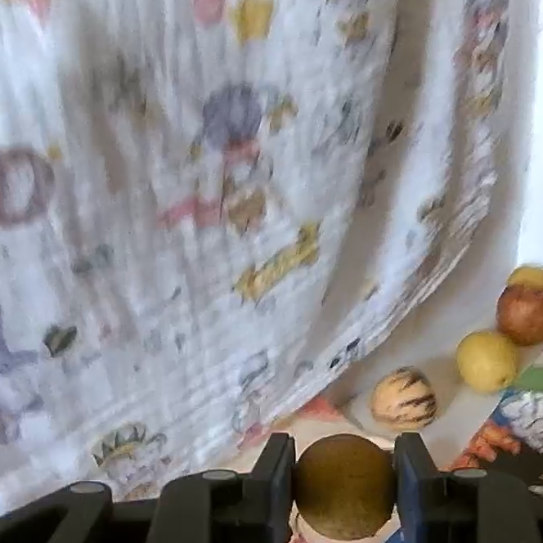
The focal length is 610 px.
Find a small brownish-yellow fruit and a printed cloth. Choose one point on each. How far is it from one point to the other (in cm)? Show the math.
Small brownish-yellow fruit: pixel (345, 485), depth ≈ 13.4 cm
Printed cloth: pixel (95, 83), depth ≈ 24.6 cm
Offset across the image ≈ 18.1 cm
Depth offset = 24.6 - 13.4 = 11.2 cm
Distance = √(offset across the image² + depth offset²) = √(18.1² + 11.2²) = 21.3 cm
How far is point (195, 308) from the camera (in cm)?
33.1
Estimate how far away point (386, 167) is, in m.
0.463
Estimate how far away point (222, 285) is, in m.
0.341
